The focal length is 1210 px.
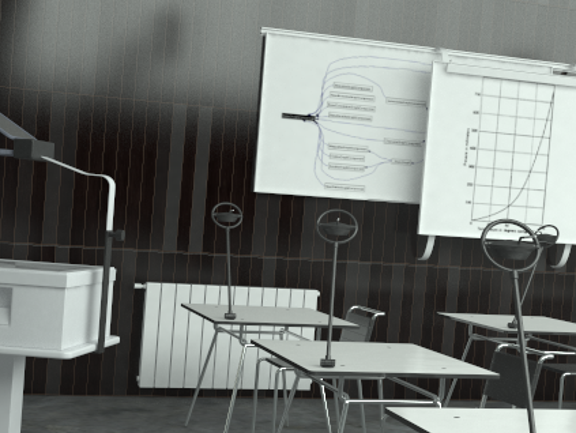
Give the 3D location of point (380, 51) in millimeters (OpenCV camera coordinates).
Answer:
(582, -1032, 7572)

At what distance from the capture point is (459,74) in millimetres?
7505

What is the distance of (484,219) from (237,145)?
161 cm

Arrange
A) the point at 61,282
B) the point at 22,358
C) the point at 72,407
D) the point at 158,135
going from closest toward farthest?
the point at 61,282, the point at 22,358, the point at 72,407, the point at 158,135

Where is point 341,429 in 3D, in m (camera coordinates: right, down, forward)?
(0.18, 0.73, 4.14)

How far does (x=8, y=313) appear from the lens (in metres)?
4.07

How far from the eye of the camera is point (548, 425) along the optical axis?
10.4 feet

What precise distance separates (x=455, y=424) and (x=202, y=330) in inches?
171

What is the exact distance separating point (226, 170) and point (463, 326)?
185 cm

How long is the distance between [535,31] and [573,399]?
97.7 inches

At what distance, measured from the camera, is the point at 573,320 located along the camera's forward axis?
8.00 m

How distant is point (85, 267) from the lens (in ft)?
14.5

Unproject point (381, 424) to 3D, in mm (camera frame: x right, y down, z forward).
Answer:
(369, 818, 4716)

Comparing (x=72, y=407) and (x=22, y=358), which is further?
(x=72, y=407)

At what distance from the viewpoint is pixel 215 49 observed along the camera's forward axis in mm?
7355

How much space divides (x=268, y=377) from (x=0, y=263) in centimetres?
330

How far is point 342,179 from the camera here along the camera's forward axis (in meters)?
7.52

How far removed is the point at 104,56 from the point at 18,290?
132 inches

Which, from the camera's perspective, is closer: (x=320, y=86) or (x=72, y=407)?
(x=72, y=407)

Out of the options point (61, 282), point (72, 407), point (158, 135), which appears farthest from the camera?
point (158, 135)

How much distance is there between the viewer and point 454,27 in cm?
773

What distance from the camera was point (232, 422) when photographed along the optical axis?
21.6ft

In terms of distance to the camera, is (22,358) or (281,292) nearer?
(22,358)
